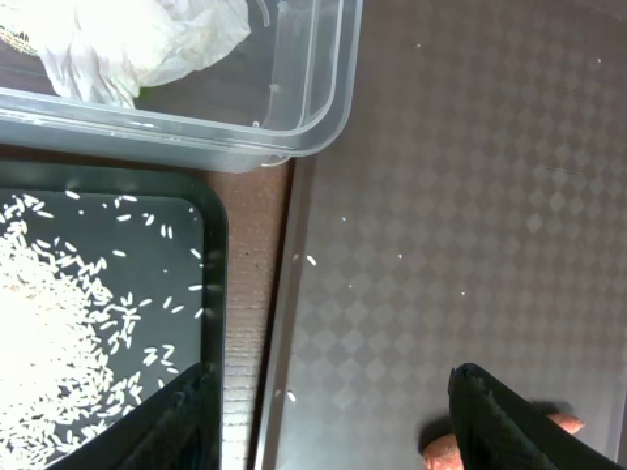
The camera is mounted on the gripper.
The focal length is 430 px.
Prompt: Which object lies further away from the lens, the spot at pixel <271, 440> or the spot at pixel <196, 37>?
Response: the spot at pixel <271, 440>

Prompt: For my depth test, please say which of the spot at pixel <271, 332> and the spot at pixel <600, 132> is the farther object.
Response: the spot at pixel <600, 132>

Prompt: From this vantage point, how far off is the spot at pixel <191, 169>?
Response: 23.1 centimeters

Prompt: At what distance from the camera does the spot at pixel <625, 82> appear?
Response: 30.7 centimeters

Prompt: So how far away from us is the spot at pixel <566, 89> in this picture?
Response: 29.4 centimeters

